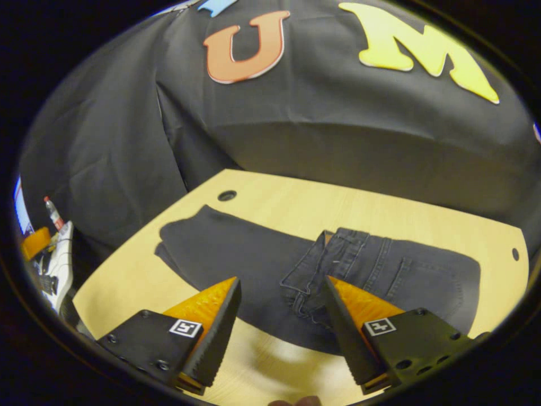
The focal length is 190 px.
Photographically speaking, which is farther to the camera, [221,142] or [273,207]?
[221,142]

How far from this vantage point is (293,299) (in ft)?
0.656

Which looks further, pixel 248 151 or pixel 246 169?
pixel 246 169

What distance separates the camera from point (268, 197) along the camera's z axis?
1.522ft

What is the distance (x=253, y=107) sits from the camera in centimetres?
41.4

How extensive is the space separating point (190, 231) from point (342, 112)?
16.98 inches

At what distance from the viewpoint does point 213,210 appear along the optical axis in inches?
16.57

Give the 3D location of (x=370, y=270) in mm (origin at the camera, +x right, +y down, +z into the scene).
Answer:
(131, 101, 198)

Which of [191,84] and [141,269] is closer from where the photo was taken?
[141,269]

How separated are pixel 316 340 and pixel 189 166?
678 millimetres

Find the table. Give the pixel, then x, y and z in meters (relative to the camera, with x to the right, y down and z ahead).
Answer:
[314, 206], at (0.100, 0.008, 0.407)

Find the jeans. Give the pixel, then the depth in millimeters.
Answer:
(257,259), 275 millimeters

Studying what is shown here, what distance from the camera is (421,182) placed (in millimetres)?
312

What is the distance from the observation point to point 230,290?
0.121m

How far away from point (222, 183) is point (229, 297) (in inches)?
19.72

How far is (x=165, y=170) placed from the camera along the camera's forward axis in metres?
0.614

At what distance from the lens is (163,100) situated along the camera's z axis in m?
0.430

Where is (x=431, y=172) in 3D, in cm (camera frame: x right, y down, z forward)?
(35.8, -8.1, 27.9)

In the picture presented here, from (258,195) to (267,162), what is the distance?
0.127m
